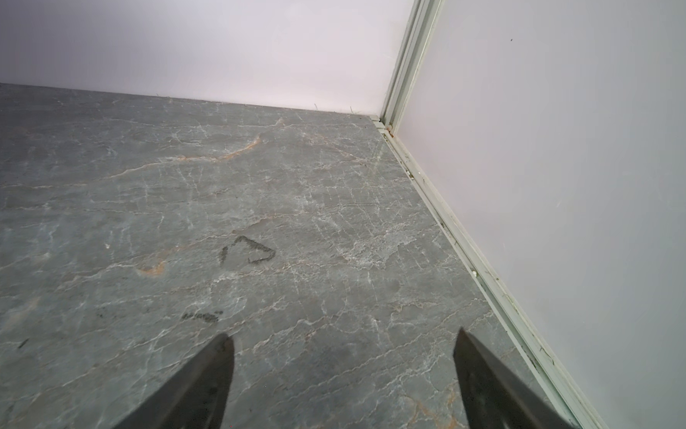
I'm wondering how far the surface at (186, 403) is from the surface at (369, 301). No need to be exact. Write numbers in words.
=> One hundred eighty-six millimetres
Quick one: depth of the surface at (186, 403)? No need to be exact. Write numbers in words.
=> Seventy-three millimetres
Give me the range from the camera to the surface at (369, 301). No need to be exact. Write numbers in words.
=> Two hundred forty-five millimetres
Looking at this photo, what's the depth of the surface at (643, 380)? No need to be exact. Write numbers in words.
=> Two hundred thirty-six millimetres
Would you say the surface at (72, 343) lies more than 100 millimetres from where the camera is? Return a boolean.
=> True
